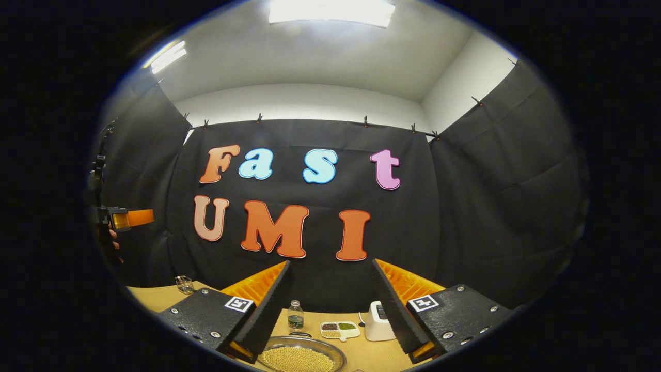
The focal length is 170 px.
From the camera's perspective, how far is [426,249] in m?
0.774

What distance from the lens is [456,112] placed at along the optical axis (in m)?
1.385

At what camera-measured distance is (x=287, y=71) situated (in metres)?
1.778

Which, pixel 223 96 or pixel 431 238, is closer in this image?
pixel 431 238

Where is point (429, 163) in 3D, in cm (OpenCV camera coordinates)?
(64.9, -20.0, 94.5)

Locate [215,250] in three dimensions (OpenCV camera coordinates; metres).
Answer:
(-0.645, 0.385, 0.700)

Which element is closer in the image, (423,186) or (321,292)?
(321,292)

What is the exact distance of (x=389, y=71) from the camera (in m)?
1.675

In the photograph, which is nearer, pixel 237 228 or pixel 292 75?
pixel 237 228

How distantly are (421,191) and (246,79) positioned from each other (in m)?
2.890

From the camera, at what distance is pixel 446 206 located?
81.4 centimetres

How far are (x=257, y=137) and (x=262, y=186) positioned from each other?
38.9 centimetres

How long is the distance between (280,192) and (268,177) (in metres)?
0.129

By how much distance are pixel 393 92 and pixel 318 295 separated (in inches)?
117.84

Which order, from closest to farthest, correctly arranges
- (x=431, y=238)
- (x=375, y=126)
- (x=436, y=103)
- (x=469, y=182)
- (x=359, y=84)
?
1. (x=469, y=182)
2. (x=431, y=238)
3. (x=375, y=126)
4. (x=436, y=103)
5. (x=359, y=84)

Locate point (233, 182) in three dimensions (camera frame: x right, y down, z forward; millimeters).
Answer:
(-559, -50, 833)

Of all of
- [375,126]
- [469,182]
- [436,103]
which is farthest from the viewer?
[436,103]

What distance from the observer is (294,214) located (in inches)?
32.46

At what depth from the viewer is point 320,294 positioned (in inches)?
28.46

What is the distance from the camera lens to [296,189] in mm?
861

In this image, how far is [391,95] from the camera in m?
2.181

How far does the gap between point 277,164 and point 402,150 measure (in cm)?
78.9

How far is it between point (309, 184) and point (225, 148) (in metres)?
0.630
